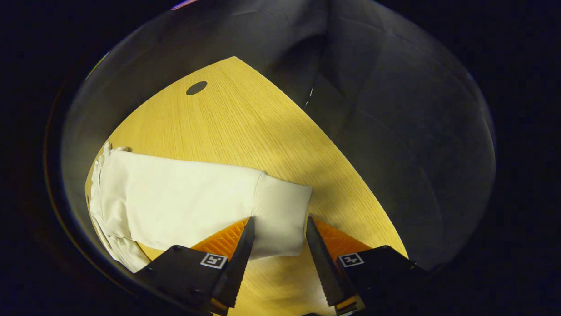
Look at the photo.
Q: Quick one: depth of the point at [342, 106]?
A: 51.0 cm
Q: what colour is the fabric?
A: white or off-white
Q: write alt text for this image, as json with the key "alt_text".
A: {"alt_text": "fisheye view of a two-fingered gripper at a piece of cloth on a wooden tabletop"}
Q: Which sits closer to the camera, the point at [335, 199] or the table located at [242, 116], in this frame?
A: The point at [335, 199]
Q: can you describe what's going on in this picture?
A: a gripper with two dark fingers and orange parts is reaching toward a piece of folded fabric lying on a wooden table. the view is a wide fisheye one, with dark surroundings behind the table.
